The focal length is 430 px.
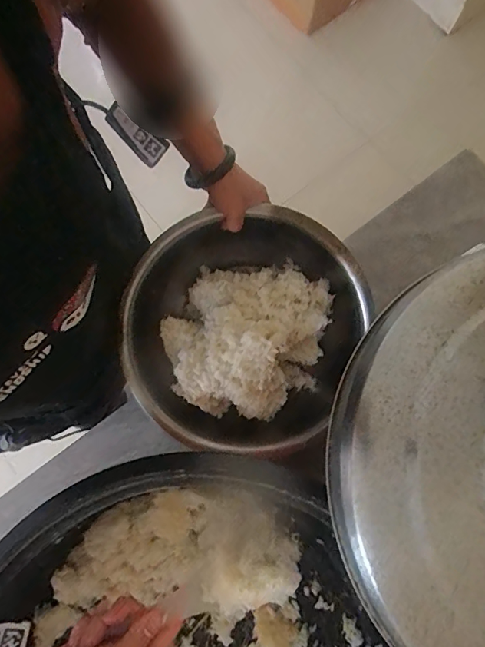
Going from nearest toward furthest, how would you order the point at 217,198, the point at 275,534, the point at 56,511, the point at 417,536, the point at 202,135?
the point at 417,536 → the point at 56,511 → the point at 275,534 → the point at 202,135 → the point at 217,198

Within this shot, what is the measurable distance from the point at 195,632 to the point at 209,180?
0.546 m

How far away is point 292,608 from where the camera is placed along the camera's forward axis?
1.697 feet

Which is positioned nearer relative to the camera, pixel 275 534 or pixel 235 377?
pixel 275 534

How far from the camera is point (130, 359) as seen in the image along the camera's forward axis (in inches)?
22.96

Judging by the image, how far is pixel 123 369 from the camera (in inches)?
22.75

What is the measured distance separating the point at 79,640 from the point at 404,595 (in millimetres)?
269

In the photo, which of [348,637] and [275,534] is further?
[348,637]

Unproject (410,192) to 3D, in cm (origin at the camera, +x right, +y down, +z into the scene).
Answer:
(31.3, -24.4, 79.4)

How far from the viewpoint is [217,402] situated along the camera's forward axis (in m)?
0.623

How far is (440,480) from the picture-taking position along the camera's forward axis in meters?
0.341

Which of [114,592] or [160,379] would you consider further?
[160,379]

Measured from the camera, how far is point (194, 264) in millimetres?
685

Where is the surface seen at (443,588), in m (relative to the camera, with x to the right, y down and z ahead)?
(0.155, 0.204, 0.329)

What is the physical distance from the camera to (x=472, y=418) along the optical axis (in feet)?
1.148

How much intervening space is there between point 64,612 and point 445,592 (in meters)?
0.439

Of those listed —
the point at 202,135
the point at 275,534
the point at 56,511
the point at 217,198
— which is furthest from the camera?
the point at 217,198

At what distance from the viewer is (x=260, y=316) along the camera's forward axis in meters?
0.597

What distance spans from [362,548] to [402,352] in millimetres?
167

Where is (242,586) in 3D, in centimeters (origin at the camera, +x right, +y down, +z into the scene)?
(0.0, 22.9, 37.3)

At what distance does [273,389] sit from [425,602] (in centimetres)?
31.8

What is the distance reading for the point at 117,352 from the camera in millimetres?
574

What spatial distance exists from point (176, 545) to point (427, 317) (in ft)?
1.236
